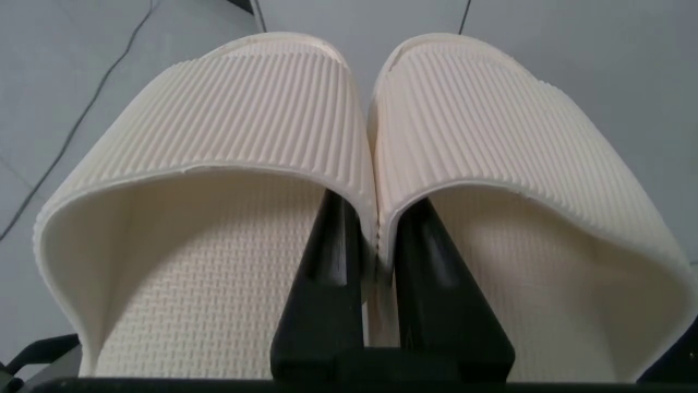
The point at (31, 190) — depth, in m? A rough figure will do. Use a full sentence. The camera is separated from the point at (31, 190) by 0.77 meters.
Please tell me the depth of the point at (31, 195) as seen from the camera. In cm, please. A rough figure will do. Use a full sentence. The z-distance from the camera to the point at (31, 195) is 77 centimeters.
